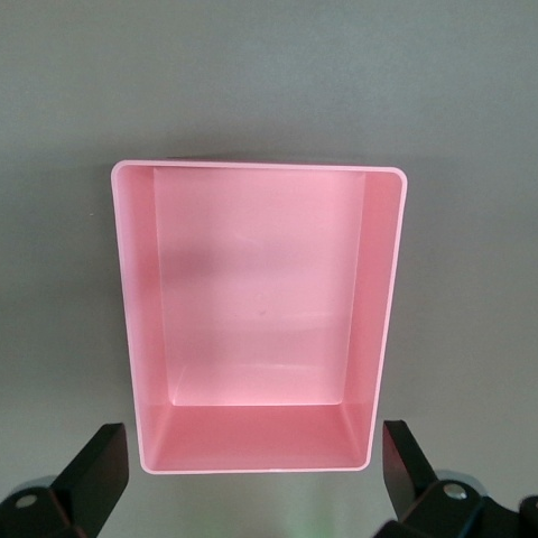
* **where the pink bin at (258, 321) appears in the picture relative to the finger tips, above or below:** above
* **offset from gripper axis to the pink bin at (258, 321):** left 0.6 in, then down 1.5 in
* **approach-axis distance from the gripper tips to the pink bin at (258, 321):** 13.4 in
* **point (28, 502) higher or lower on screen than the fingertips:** lower
